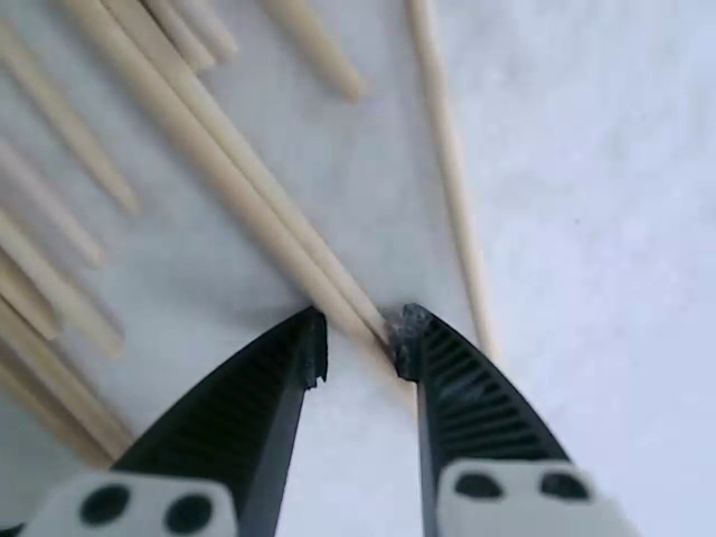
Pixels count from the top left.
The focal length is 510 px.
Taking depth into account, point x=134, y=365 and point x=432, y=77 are 11 cm apart.
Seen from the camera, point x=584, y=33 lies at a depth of 11 cm.
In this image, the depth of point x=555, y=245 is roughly 13 cm.
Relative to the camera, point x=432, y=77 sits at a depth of 12 cm.
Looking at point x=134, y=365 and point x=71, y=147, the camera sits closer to point x=71, y=147.
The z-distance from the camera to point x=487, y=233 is 13 cm.
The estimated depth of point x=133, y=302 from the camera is 13 cm.
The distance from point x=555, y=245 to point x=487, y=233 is 2 cm.
